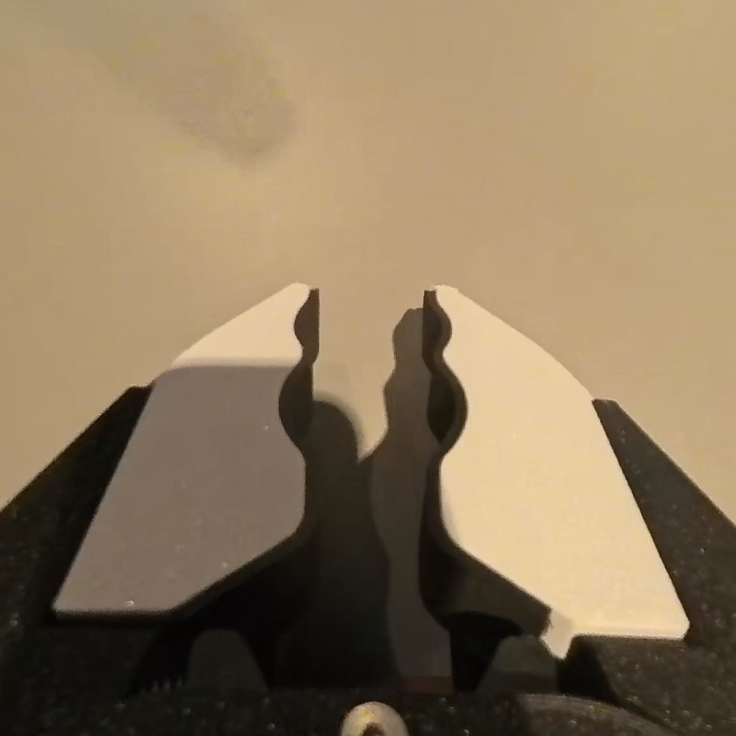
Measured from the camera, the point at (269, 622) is 76 millimeters away.
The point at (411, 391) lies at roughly 158 millimeters from the camera.
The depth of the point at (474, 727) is 51 millimeters.
